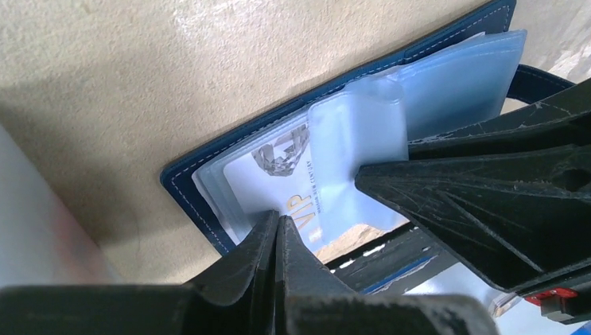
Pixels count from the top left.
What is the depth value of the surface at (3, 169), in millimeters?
Roughly 78 millimeters.
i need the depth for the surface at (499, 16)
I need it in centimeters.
It's about 14.4 centimeters away.
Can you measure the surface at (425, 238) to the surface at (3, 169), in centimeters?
Close to 26.8 centimeters.
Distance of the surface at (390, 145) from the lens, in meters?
Somewhere near 0.146 meters.
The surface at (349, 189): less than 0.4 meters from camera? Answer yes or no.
Yes
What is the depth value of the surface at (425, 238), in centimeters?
27.5 centimeters from the camera.
